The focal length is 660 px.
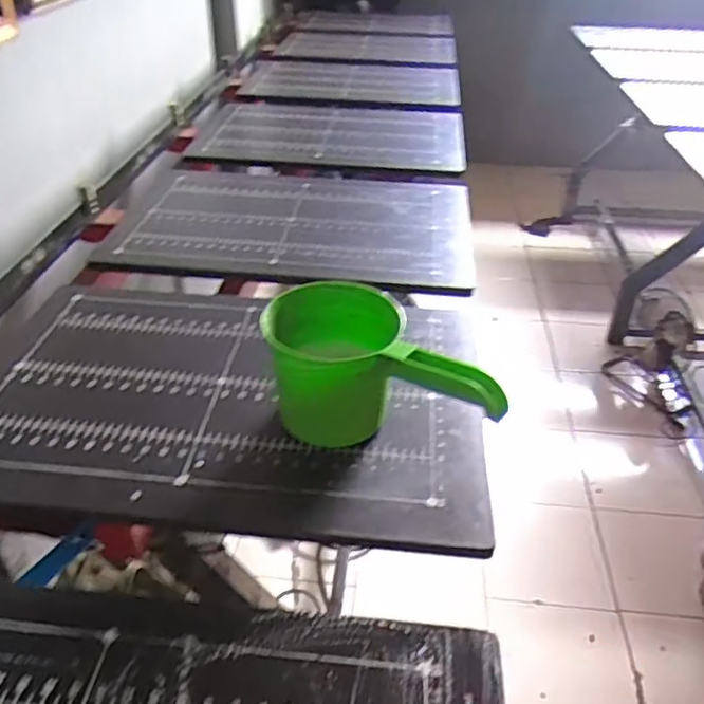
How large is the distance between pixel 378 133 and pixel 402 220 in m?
0.504

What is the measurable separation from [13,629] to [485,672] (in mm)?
376

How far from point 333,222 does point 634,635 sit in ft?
3.865

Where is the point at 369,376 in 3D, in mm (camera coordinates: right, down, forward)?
(17, 24, 650)

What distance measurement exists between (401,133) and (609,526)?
121.8cm

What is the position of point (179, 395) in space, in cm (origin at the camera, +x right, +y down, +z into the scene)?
(-20.3, 5.2, 78.0)

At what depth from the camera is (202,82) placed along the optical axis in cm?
213.9

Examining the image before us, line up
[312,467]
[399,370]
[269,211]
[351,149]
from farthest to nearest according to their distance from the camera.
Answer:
1. [351,149]
2. [269,211]
3. [312,467]
4. [399,370]

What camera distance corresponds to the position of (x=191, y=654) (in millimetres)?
517

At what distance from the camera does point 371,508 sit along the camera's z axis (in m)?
0.639

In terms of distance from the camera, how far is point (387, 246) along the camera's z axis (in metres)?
1.128

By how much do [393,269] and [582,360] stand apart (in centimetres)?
191.0

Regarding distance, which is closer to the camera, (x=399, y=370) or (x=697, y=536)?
(x=399, y=370)

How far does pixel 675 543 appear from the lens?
183.8cm

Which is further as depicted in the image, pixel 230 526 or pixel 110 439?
pixel 110 439

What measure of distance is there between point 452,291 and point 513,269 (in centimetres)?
196.9

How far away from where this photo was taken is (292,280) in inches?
40.55

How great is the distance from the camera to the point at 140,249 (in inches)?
43.15

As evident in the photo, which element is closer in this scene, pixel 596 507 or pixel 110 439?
pixel 110 439

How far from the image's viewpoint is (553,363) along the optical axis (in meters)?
2.735

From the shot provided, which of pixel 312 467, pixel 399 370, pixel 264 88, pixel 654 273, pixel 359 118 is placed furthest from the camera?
pixel 654 273

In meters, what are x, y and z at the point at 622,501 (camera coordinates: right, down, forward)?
(0.768, 0.425, 1.882)

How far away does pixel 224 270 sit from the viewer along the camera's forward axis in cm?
103.5
